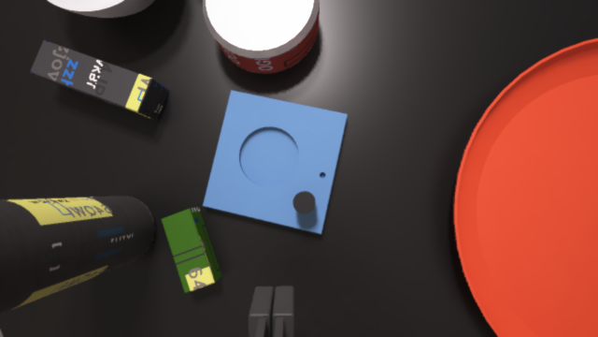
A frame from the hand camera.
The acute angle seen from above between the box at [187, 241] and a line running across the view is 70 deg.
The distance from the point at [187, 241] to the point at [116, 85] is 127 mm.
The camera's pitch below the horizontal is 85 deg.
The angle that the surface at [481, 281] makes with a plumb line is 65 deg.
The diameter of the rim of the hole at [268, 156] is 47 mm.
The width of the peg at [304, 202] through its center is 16 mm.
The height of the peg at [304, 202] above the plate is 20 mm.
